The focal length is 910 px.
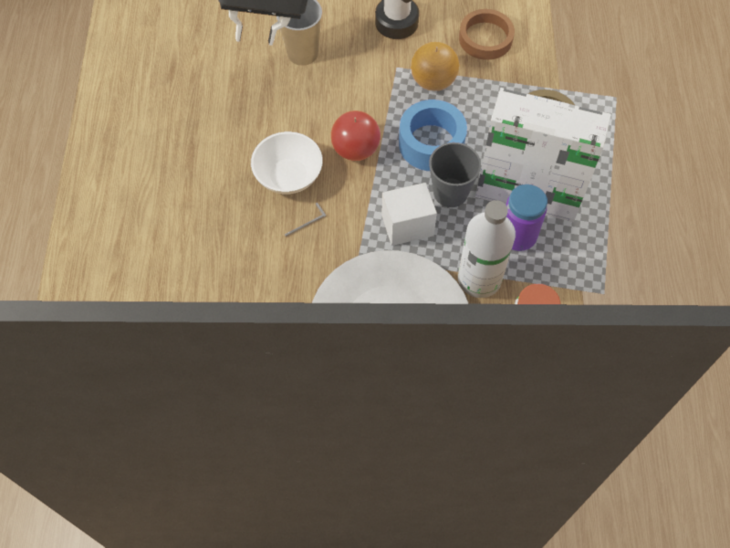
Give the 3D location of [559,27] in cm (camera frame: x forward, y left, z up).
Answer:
(260.8, -56.1, 70.9)

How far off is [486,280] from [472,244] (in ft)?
0.295

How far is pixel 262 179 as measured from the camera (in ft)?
4.771

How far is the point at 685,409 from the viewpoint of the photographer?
2087 millimetres

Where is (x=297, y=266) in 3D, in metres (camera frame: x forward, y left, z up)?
(1.405, 0.106, 0.012)

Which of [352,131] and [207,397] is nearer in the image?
[207,397]

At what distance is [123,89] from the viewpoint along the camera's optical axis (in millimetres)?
1561

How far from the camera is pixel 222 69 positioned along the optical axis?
1.581m

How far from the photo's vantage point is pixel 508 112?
1.283m

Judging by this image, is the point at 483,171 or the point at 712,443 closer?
the point at 483,171

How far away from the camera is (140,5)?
1649mm

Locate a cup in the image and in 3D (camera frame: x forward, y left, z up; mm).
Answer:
(453, 170), at (1456, -143, 167)

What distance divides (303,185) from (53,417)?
0.549 metres

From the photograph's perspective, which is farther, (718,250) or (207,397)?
(718,250)

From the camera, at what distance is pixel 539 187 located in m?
1.383

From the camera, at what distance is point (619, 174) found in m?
2.380

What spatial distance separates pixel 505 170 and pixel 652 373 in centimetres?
53.8

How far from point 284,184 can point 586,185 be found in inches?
18.74

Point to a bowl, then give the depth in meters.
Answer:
(286,163), 1.487 meters
